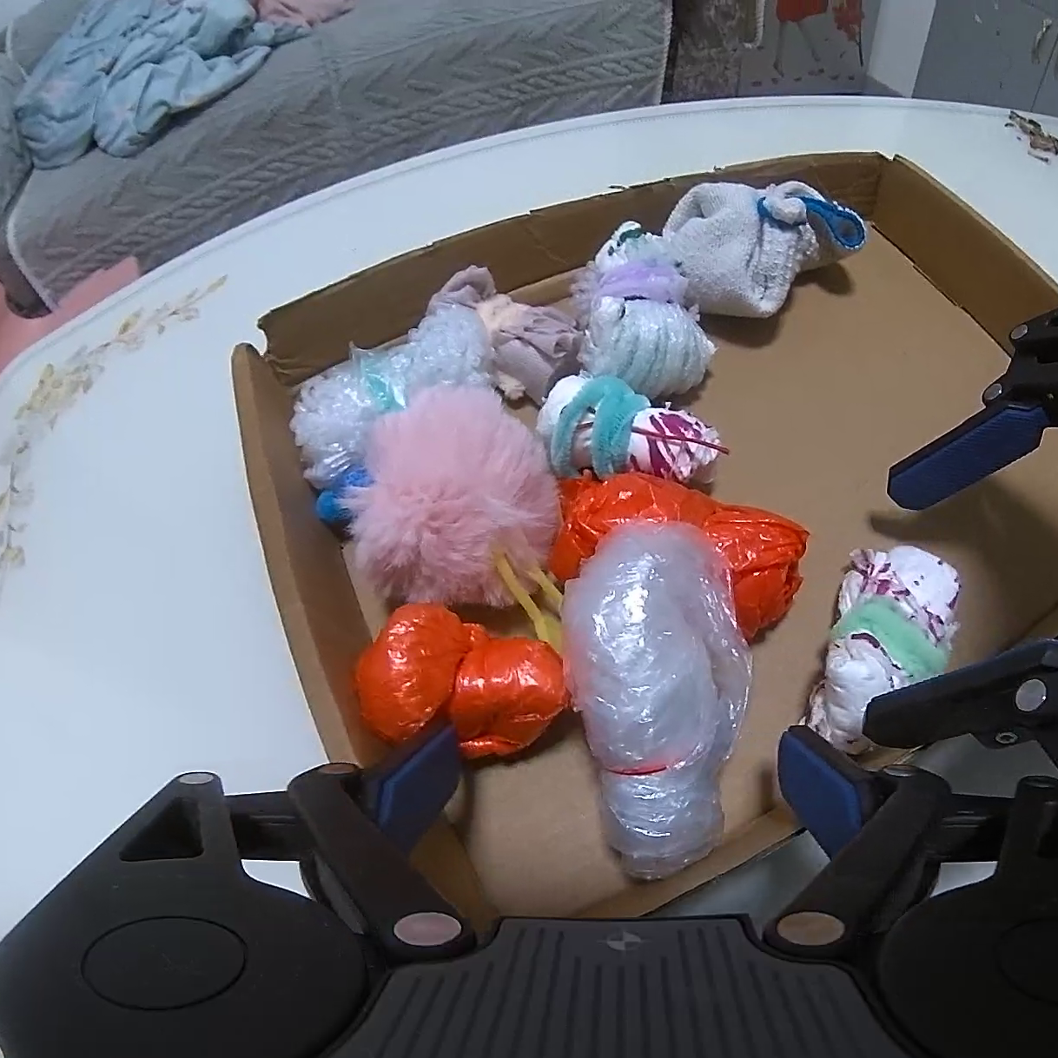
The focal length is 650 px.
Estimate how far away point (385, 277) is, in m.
0.217
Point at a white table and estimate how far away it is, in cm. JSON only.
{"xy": [104, 565], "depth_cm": 21.4}
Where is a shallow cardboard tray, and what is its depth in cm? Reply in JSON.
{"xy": [928, 366], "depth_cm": 25.4}
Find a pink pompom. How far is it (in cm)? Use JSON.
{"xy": [455, 495], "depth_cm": 16.6}
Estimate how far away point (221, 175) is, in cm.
69.0
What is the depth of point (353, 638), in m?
0.173
